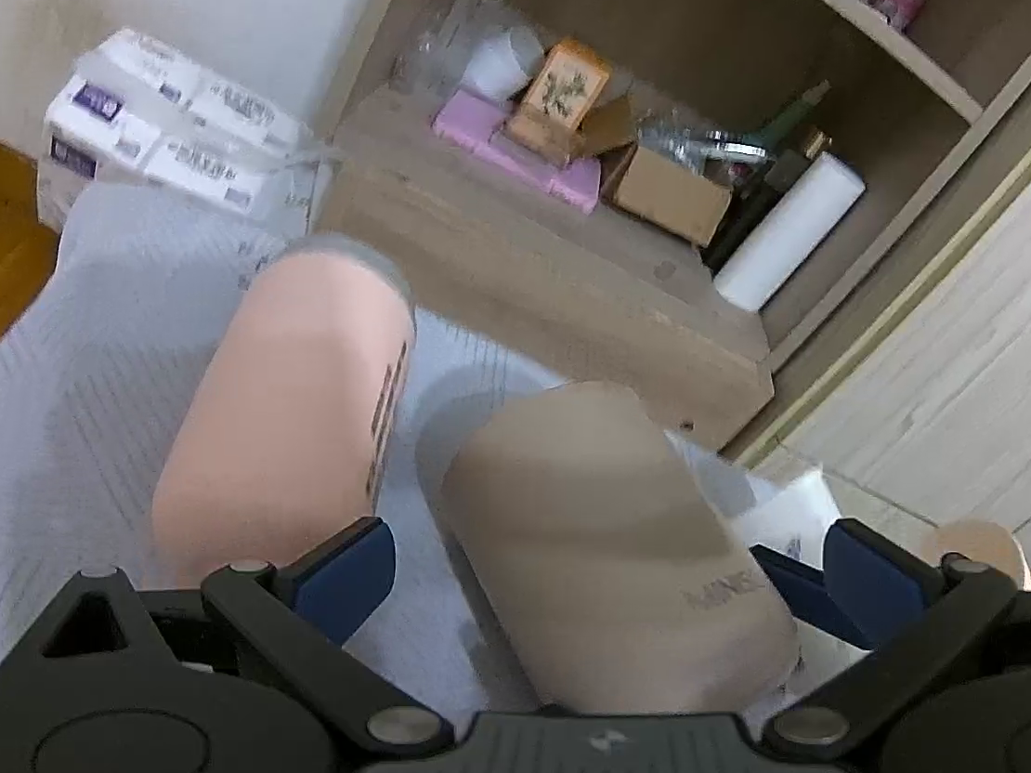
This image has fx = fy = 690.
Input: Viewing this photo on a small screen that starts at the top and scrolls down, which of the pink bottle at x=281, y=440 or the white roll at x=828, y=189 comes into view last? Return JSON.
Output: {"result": "the pink bottle"}
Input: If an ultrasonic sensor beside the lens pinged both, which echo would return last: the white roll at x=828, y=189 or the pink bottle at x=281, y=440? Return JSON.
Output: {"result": "the white roll"}
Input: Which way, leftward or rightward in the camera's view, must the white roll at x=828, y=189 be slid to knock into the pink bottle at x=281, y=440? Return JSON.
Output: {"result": "leftward"}
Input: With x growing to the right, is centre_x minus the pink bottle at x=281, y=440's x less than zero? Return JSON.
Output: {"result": "no"}
